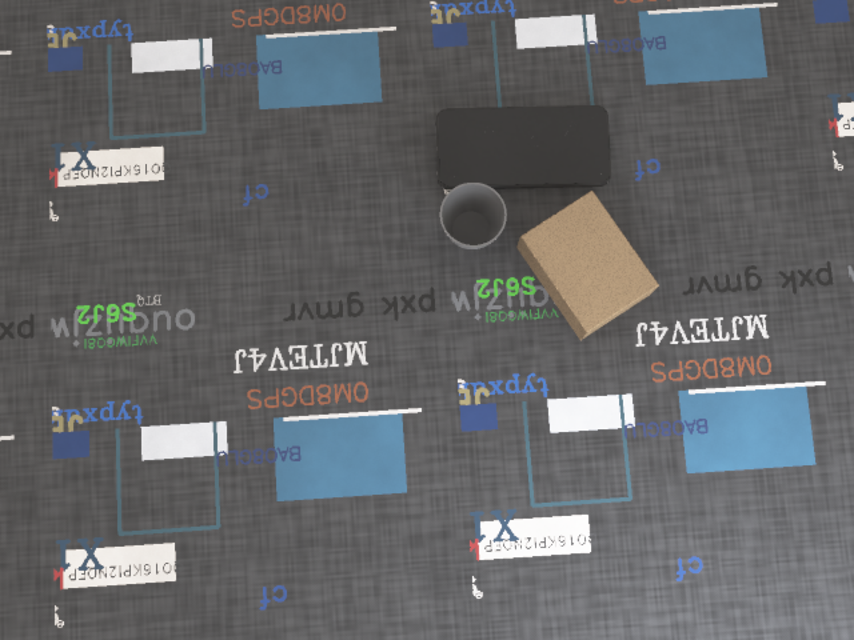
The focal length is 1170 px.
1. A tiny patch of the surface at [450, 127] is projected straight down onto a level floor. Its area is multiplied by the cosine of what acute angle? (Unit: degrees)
0°
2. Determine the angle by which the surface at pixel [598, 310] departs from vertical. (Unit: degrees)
90°
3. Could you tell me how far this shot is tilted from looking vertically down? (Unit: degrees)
10°
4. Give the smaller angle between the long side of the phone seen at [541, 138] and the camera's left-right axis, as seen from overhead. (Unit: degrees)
1°
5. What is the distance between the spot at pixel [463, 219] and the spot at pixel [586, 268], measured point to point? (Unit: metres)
0.119 m
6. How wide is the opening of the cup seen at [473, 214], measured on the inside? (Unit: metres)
0.052 m
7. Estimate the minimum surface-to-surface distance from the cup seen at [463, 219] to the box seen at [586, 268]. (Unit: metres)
0.016 m
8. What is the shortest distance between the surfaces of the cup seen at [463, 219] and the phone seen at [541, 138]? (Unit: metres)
0.016 m
